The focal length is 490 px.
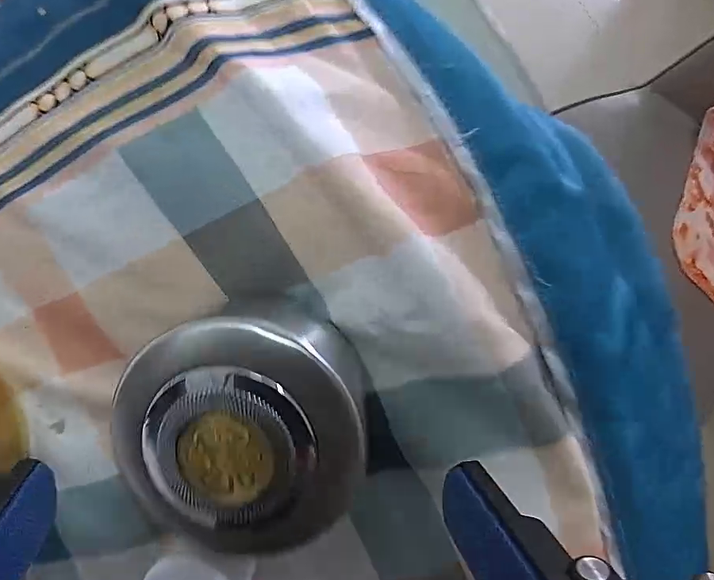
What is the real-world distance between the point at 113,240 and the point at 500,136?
0.133 meters

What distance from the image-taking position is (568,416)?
14.8cm

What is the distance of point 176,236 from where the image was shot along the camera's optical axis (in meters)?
0.149

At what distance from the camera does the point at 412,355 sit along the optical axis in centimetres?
15.0

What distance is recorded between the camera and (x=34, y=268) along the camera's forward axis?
0.495 ft

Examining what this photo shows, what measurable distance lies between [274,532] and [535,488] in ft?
0.292

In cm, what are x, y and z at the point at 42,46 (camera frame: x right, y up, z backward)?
(-11.5, 10.0, -14.5)

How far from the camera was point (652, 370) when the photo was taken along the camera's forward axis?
15.5 cm

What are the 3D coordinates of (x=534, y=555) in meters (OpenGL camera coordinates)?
(0.036, -0.047, -0.078)

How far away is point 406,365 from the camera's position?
0.494 ft

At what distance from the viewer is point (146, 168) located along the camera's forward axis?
0.147 metres

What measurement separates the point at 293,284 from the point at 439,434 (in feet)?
0.219

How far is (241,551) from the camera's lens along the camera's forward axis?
0.118 meters

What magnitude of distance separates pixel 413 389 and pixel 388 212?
2.14 inches

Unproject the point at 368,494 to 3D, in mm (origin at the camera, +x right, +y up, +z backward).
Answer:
(6, -68, -155)

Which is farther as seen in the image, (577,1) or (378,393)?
(577,1)

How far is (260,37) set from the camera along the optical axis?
5.71 inches

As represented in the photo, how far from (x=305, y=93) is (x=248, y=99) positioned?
0.018 m

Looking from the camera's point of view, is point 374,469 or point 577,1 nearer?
point 374,469

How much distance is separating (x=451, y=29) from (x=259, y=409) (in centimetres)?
14.0
